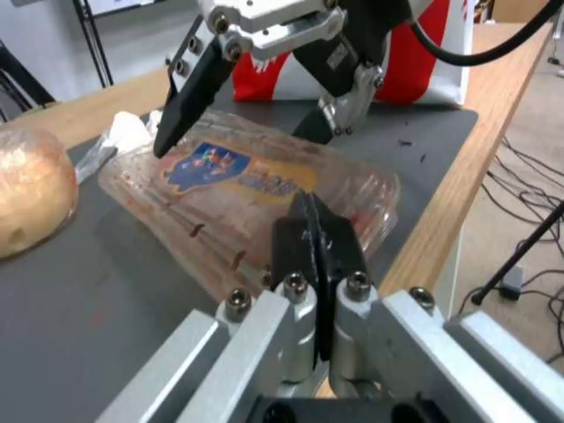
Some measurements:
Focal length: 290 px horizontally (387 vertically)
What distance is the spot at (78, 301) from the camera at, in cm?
Approx. 18.1 cm.
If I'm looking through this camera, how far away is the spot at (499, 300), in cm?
Approx. 109.2 cm.
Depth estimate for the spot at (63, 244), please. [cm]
Approx. 22.3 cm.
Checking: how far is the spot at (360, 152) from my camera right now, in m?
Approx. 0.260 m.
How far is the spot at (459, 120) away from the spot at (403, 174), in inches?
Approx. 3.8 in.
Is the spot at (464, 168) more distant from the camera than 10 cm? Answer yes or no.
Yes.
